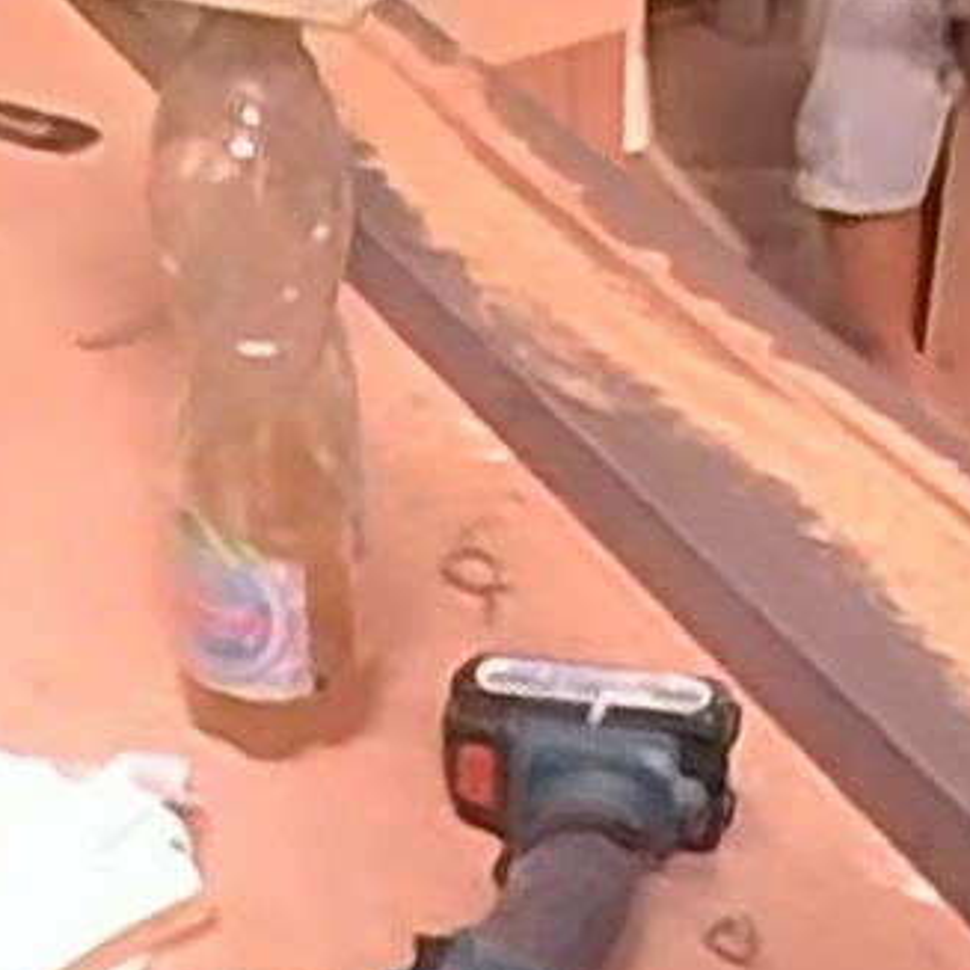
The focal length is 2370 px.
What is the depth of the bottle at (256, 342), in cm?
91.6
